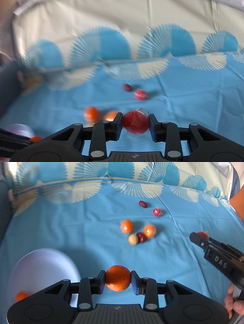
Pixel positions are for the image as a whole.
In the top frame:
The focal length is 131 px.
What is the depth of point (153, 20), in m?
0.481
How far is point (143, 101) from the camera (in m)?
0.341
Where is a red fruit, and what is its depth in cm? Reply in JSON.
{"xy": [135, 122], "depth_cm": 11.6}
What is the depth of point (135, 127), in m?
0.114
